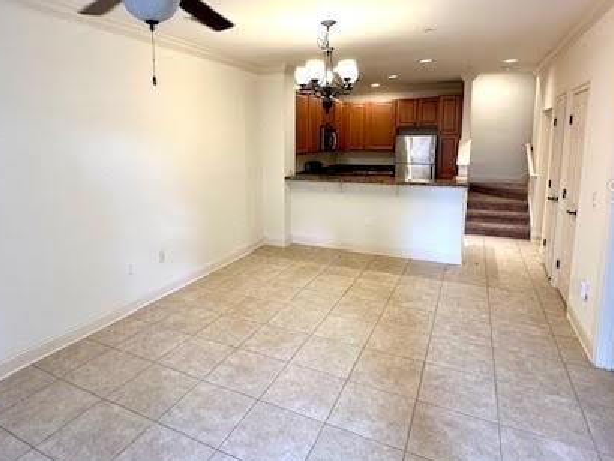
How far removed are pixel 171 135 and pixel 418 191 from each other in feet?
9.97

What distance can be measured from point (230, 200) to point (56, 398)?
9.26 feet

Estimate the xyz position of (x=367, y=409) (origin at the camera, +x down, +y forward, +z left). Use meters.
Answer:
(1.01, 2.41, -0.33)

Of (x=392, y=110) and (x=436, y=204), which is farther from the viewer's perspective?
(x=392, y=110)

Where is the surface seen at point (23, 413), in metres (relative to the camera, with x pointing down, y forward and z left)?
(1.05, 2.19, 1.65)

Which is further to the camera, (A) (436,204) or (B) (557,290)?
(A) (436,204)

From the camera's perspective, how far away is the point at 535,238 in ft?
19.2

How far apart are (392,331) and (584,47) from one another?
2.88 m

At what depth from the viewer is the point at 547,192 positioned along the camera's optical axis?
197 inches

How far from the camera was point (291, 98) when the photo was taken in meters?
5.20

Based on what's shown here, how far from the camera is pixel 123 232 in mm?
3239

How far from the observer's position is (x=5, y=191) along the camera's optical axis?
2.32 metres

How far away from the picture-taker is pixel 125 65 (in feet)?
9.78

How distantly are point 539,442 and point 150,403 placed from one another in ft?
6.94

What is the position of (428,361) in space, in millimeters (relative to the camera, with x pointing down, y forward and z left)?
(887, 2921, -824)

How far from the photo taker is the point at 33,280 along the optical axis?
8.49 feet

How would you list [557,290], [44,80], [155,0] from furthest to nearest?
[557,290], [44,80], [155,0]

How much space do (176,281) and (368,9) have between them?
3.06 meters

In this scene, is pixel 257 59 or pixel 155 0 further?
pixel 257 59

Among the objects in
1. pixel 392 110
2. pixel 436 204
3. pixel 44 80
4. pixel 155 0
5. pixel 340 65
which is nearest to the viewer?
pixel 155 0

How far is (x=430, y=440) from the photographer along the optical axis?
220 cm

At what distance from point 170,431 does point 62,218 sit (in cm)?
169

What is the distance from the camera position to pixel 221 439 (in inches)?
83.6
